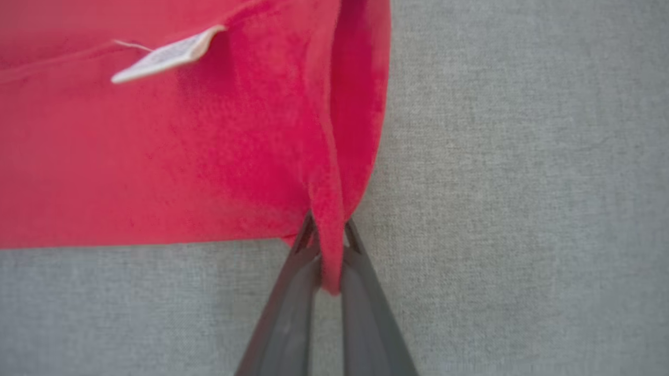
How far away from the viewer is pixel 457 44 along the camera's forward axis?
0.119 m

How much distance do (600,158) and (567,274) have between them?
0.054 metres

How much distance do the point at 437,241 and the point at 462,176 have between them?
1.17 inches

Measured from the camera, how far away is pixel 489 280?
10.7 cm

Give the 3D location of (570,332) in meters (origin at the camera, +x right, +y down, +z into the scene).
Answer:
(0.104, 0.064, 0.105)

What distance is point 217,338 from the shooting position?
0.108 metres

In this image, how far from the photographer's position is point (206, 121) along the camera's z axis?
0.113 metres

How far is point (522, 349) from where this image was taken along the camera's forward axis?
0.345 feet

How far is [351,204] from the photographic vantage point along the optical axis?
0.107 m

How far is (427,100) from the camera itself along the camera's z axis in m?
0.116

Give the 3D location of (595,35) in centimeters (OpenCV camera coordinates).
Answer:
(12.4, -7.3, 12.1)

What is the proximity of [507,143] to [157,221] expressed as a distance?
154mm

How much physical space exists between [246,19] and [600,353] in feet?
0.701

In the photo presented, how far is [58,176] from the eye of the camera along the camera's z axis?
0.366 ft

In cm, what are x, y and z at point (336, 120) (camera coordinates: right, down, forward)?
(0.1, -2.8, 11.1)

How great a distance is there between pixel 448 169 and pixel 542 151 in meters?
0.043

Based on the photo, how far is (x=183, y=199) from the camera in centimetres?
11.1

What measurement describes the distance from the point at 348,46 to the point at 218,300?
0.397 ft
